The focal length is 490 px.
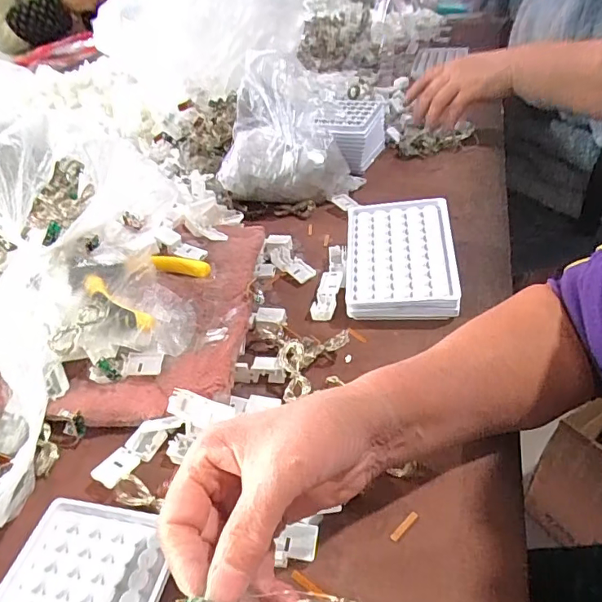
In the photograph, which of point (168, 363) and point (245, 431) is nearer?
point (245, 431)

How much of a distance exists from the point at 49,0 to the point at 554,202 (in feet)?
5.220

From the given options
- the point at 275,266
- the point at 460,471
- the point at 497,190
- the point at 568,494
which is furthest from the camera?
the point at 568,494

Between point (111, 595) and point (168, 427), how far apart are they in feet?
0.355

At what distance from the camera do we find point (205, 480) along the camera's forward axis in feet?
0.744

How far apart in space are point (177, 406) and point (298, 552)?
13.3cm

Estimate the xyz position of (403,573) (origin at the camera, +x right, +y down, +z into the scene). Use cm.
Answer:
(5.7, 15.3, 27.8)

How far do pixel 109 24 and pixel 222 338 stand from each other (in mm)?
628

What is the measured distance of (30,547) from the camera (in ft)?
0.992

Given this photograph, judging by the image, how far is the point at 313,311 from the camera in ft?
1.468

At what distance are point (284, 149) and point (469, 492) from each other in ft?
1.314

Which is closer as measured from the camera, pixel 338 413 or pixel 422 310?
pixel 338 413

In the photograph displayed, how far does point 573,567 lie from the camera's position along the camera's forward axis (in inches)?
18.69

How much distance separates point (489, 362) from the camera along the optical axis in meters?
0.304

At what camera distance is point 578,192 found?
31.37 inches

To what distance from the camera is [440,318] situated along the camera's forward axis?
426 millimetres

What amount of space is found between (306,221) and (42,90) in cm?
54.8

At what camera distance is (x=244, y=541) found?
0.650ft

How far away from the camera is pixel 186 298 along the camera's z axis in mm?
423

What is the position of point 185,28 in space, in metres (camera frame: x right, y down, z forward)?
(-0.169, -0.398, 0.721)

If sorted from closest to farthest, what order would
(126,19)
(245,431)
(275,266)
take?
1. (245,431)
2. (275,266)
3. (126,19)

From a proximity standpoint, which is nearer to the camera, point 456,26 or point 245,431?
point 245,431

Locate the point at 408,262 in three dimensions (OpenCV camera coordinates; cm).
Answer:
(9.7, -3.5, 44.7)
